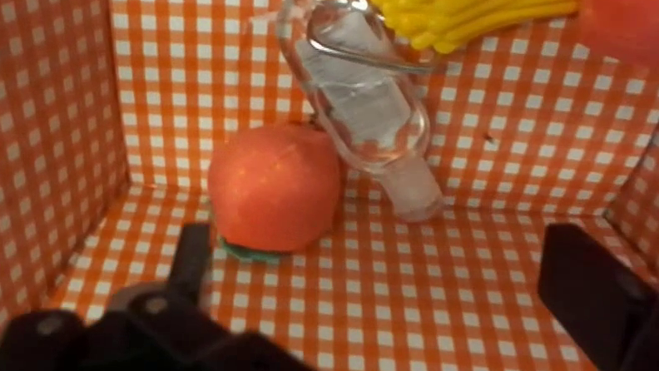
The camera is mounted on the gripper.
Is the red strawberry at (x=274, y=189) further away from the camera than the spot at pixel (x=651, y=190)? No
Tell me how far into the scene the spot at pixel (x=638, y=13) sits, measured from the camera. 18.1 cm
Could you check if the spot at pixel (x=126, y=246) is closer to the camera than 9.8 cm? No
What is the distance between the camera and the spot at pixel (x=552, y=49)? 23.3 cm
